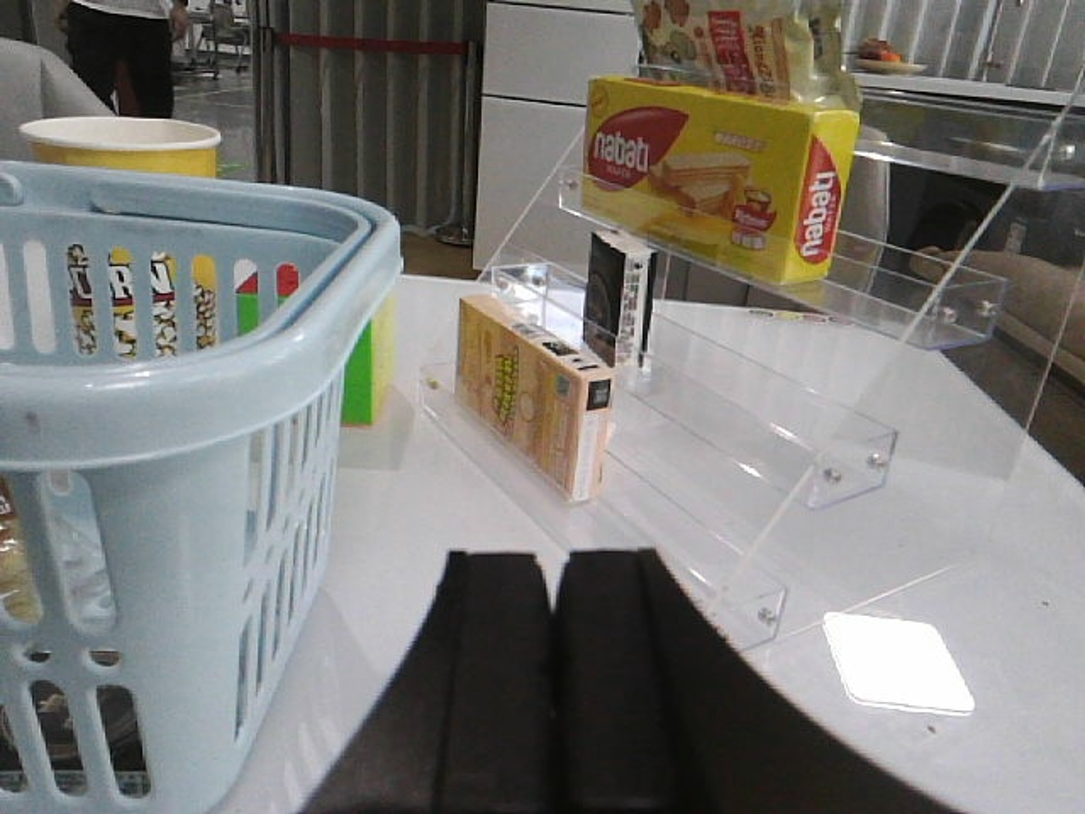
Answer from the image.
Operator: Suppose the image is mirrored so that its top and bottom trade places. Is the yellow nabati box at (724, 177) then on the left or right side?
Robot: right
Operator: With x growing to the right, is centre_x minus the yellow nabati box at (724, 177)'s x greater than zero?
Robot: no
